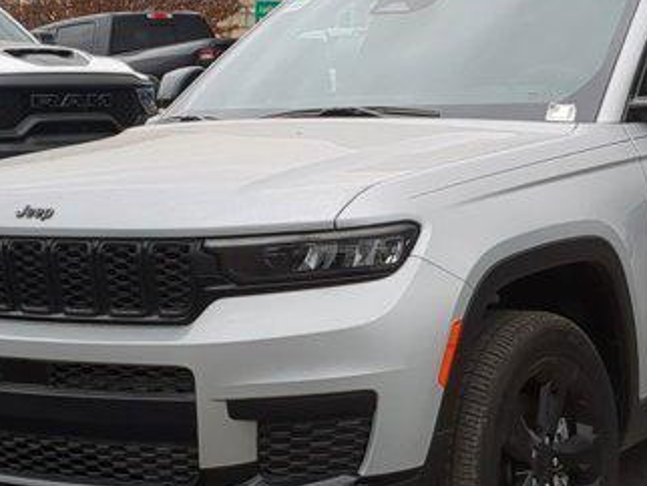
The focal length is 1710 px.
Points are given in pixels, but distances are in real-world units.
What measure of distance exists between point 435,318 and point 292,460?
0.46m

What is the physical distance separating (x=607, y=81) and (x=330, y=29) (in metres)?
1.16

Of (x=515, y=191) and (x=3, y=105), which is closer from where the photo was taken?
(x=515, y=191)

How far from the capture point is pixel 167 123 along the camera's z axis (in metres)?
5.63

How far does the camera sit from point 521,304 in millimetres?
4564

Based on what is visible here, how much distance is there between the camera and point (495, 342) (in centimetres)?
417

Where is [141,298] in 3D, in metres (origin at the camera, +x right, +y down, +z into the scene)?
(-0.42, 0.13, 3.96)

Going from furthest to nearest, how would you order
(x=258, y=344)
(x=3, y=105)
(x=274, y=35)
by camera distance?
(x=3, y=105)
(x=274, y=35)
(x=258, y=344)

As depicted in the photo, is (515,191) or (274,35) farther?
(274,35)

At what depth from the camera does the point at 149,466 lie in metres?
3.97

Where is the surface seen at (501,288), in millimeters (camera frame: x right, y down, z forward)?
(442, 112, 4229)

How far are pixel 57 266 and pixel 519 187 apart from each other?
117 centimetres

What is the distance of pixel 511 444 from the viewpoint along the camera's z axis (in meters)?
4.23

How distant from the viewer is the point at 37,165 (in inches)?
184

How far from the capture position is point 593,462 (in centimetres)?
449

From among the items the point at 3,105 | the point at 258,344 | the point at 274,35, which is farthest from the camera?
the point at 3,105

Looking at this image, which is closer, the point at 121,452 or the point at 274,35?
the point at 121,452

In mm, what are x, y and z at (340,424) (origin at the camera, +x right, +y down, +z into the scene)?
(39, 414, 3877)

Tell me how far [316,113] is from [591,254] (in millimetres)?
1073

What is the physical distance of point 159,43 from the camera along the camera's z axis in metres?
19.5

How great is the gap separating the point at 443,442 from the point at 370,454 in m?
0.21

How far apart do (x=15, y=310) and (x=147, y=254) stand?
42cm

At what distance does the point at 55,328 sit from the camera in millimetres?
4047
